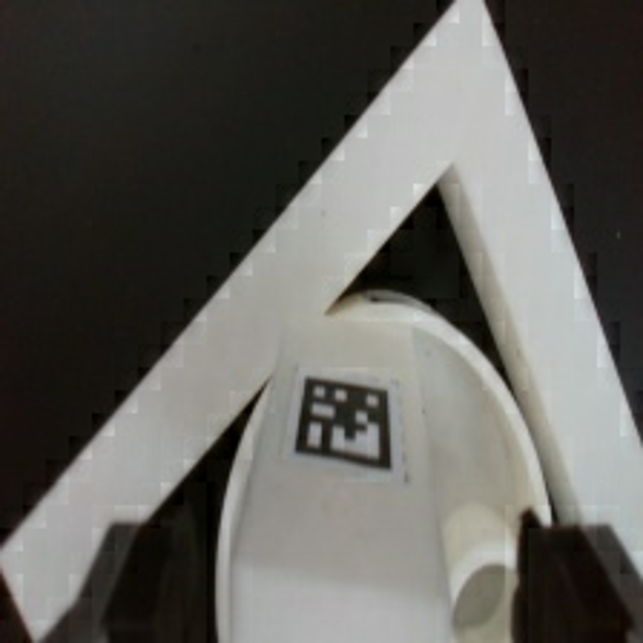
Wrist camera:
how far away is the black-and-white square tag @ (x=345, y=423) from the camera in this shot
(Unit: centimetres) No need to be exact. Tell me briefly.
From the viewpoint of this photo, the black-and-white square tag @ (x=345, y=423) is 10 cm away.
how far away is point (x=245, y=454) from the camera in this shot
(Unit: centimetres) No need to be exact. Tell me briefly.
From the viewpoint of this photo, point (x=245, y=454) is 13 cm away.
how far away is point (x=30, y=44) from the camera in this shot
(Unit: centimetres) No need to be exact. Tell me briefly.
From the viewpoint of this photo, point (x=30, y=44) is 16 cm away.
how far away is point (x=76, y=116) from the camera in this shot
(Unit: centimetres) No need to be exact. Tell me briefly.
From the viewpoint of this photo, point (x=76, y=116) is 16 cm away.
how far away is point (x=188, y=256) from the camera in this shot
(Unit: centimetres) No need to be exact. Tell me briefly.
From the viewpoint of this photo, point (x=188, y=256) is 16 cm away.
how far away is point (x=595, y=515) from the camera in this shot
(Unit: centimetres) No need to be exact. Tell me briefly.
From the viewpoint of this photo, point (x=595, y=515) is 13 cm away.
